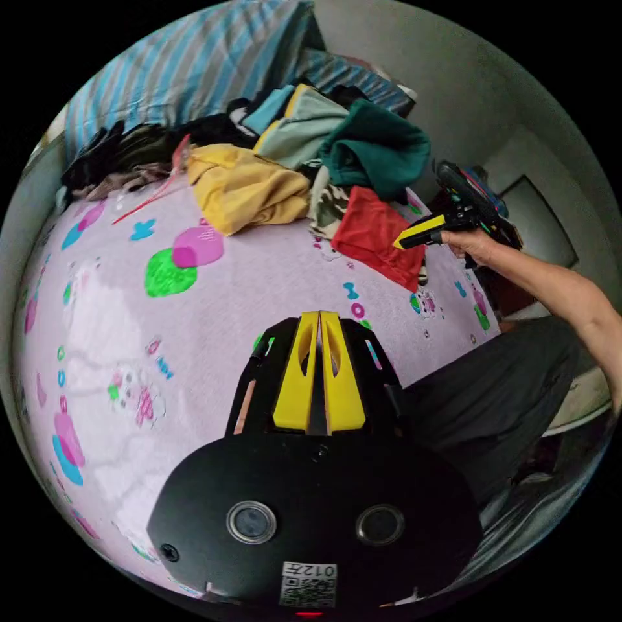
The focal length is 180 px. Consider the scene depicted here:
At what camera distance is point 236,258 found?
0.30 metres

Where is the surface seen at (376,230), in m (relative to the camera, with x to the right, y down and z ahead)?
(0.142, -0.196, 0.374)

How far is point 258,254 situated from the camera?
318 mm

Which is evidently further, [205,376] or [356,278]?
[356,278]

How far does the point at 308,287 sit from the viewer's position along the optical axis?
32.3 cm

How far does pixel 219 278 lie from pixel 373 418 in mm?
299

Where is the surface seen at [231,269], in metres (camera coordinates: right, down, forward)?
(-0.141, -0.082, 0.290)

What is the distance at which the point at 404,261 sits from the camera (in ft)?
1.28

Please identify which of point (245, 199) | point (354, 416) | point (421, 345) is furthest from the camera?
point (421, 345)

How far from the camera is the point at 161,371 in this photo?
0.648ft

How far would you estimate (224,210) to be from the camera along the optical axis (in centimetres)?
27.5

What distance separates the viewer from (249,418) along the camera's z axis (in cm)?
6.1

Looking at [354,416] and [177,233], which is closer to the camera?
[354,416]

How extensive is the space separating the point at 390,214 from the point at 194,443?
61.0 cm

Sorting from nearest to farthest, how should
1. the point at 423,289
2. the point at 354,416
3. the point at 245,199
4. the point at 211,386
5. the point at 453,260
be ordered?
the point at 354,416
the point at 211,386
the point at 245,199
the point at 423,289
the point at 453,260

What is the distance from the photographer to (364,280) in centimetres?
37.1

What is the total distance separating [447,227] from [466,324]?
1.333ft

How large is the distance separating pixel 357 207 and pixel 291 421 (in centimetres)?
42.5

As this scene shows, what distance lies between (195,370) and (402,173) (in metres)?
0.57

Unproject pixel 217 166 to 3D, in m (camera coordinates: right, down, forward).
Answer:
(-0.221, -0.344, 0.300)

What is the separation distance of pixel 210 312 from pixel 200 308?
1.9cm

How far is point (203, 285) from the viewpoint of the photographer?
0.27 meters

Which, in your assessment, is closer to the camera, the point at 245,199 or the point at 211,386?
the point at 211,386
